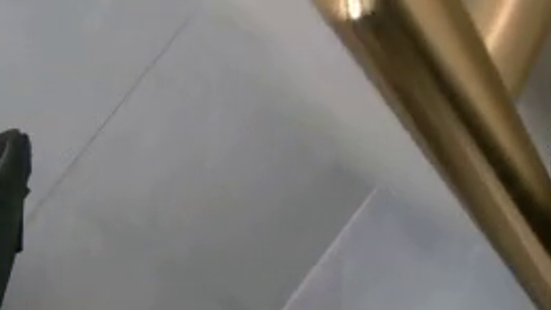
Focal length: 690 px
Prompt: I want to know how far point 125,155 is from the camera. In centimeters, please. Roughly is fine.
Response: 64 centimeters

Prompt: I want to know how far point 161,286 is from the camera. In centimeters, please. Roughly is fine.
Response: 73 centimeters

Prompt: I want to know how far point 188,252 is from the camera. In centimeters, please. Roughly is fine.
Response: 73 centimeters

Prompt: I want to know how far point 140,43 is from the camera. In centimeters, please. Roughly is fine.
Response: 60 centimeters

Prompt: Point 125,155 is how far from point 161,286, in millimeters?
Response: 170 millimeters

